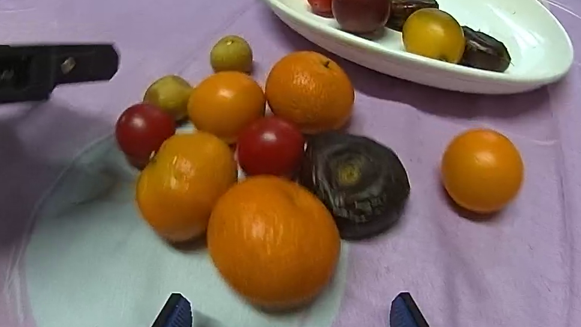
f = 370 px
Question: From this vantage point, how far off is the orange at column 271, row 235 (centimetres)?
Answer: 11.1 cm

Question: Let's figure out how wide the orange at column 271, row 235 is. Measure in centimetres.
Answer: 4.5 cm

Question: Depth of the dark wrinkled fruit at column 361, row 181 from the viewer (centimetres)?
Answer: 14.3 cm

